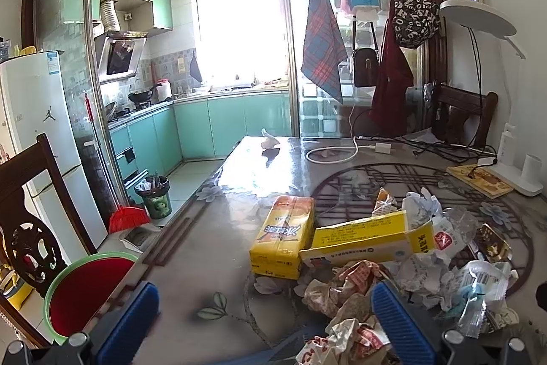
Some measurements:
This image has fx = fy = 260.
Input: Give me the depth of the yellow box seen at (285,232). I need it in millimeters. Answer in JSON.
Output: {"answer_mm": 311}
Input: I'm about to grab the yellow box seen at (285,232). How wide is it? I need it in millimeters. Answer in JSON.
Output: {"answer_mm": 59}
